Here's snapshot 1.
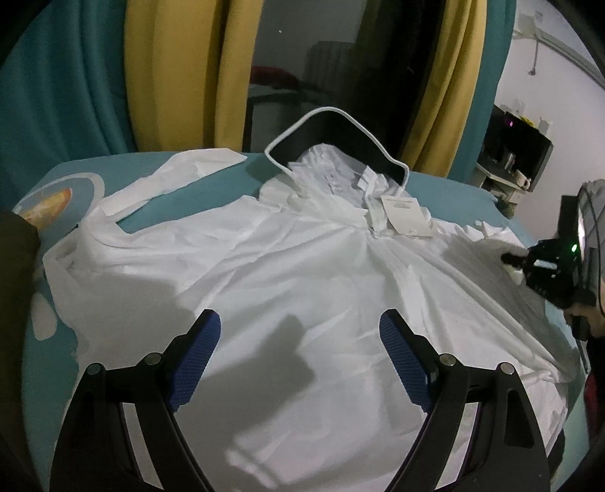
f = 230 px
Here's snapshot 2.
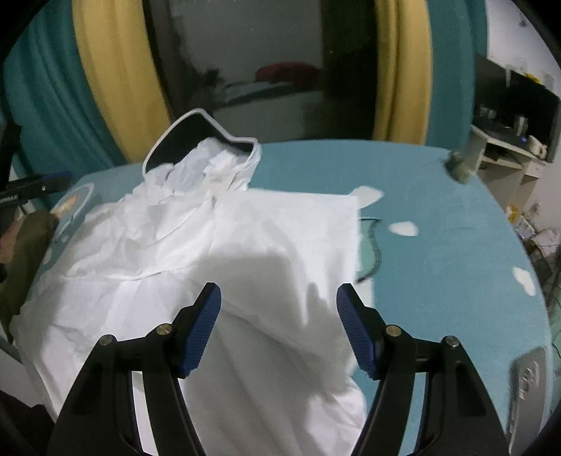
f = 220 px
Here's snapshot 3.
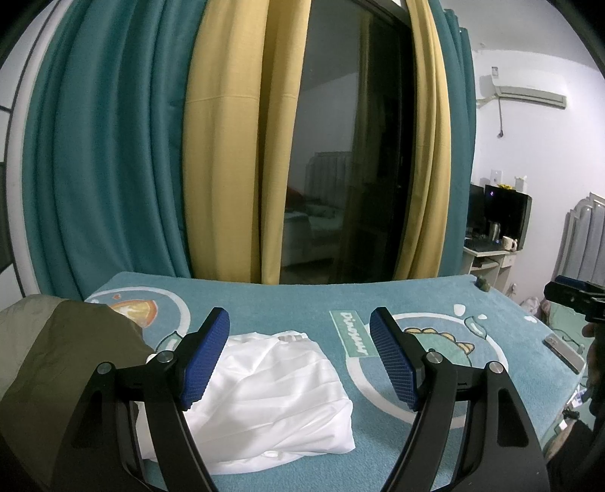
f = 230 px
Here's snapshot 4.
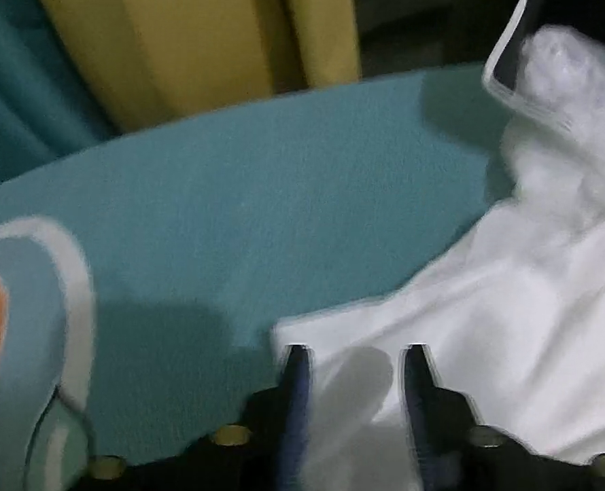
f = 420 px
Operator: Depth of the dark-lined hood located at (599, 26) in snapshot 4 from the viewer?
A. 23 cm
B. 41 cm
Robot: A
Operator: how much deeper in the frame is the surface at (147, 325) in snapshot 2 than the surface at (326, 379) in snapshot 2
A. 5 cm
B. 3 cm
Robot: A
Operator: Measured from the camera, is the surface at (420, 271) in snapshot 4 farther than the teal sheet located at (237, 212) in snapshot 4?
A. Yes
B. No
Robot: B
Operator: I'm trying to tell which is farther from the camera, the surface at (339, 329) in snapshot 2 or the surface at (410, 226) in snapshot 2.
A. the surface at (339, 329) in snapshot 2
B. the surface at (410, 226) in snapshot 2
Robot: B
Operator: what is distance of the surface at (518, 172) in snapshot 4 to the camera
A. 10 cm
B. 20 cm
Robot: B
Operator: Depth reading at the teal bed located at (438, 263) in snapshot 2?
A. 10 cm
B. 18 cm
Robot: B
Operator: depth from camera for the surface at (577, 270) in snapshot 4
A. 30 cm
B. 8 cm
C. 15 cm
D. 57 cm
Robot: C
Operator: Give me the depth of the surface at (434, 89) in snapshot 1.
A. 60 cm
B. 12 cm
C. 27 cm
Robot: A
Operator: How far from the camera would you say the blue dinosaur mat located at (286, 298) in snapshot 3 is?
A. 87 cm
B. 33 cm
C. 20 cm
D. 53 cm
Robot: D
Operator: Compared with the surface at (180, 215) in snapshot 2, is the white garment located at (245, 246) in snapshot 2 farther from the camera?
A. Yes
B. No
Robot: B
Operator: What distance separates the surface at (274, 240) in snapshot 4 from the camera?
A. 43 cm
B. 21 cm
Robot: B
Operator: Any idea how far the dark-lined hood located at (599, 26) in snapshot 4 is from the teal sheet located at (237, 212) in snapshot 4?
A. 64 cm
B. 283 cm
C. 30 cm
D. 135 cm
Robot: C
